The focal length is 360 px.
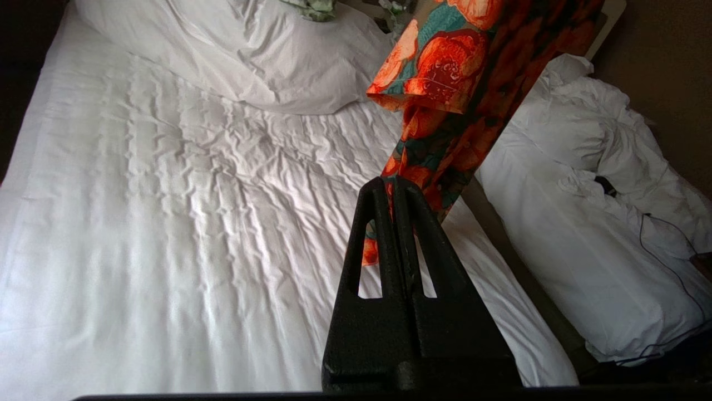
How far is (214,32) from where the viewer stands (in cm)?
106.1

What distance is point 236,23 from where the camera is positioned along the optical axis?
1045 mm

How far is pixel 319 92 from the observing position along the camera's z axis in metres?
1.184

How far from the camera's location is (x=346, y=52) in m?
1.200

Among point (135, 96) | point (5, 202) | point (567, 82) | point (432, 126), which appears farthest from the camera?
point (567, 82)

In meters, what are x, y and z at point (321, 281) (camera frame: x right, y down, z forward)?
(-0.076, 0.173, 0.798)

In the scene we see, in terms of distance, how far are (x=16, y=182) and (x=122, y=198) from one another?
0.643 ft

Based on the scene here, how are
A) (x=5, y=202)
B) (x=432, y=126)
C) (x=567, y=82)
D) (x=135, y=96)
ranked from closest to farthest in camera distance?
(x=432, y=126) < (x=5, y=202) < (x=135, y=96) < (x=567, y=82)

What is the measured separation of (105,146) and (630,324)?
5.418 feet

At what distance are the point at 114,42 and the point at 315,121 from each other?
0.675 meters

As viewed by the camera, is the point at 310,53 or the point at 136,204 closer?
the point at 136,204

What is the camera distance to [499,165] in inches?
64.77

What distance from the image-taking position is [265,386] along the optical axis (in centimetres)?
61.3

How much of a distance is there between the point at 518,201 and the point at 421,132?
4.092 feet

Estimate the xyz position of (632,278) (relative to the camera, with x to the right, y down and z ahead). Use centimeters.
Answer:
(94.8, 25.6, 120.1)

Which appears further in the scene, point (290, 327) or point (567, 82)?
point (567, 82)

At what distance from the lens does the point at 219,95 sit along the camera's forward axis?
1131 millimetres

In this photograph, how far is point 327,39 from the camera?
3.780 ft

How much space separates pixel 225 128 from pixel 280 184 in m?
0.257

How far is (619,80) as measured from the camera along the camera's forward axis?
2362mm

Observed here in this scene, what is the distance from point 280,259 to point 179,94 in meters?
0.645

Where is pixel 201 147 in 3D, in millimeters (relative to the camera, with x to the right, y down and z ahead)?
(-417, -152, 967)

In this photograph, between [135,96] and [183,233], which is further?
[135,96]
